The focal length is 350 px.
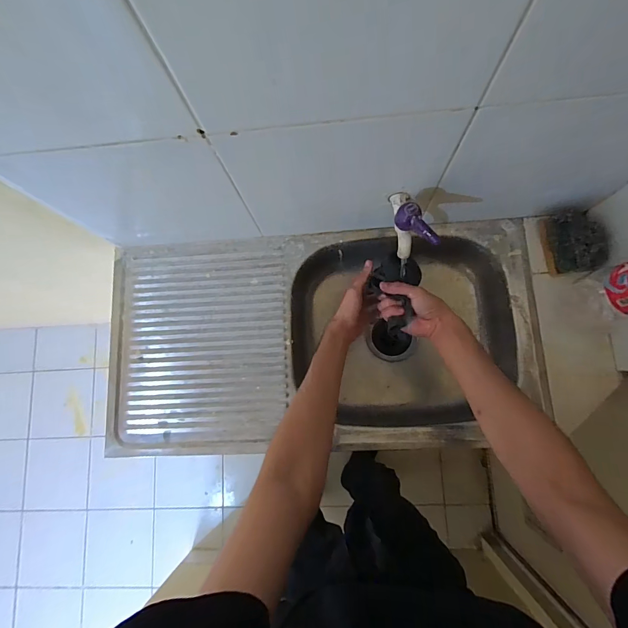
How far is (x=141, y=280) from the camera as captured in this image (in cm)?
69.6

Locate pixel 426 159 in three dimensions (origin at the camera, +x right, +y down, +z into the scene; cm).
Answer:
(18.7, -25.7, 57.7)

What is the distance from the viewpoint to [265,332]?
0.667m

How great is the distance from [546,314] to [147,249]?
2.540ft

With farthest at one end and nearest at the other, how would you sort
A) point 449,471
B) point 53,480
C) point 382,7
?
point 53,480 > point 449,471 > point 382,7

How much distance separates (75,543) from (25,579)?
20.4cm

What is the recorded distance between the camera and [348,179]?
648 millimetres

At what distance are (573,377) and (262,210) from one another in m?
0.639

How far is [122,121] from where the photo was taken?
409 mm

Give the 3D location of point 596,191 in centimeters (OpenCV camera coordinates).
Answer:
(46.2, -20.0, 56.8)

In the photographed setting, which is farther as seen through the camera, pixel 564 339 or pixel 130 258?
pixel 130 258

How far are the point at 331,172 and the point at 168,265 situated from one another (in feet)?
1.215

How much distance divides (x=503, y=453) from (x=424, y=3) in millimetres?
569

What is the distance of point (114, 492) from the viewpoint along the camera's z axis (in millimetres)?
1516

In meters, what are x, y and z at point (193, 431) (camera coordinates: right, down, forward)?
(-0.225, 0.218, 0.648)

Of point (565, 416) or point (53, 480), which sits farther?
point (53, 480)

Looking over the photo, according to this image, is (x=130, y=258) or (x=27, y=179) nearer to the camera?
(x=27, y=179)

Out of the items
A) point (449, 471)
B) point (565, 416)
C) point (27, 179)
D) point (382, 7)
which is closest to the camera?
point (382, 7)

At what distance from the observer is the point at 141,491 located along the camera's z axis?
150.5cm

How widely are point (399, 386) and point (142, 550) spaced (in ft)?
4.726

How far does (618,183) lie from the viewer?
54.5 centimetres

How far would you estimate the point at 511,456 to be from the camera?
0.423 meters

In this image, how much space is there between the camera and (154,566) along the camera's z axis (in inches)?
57.47
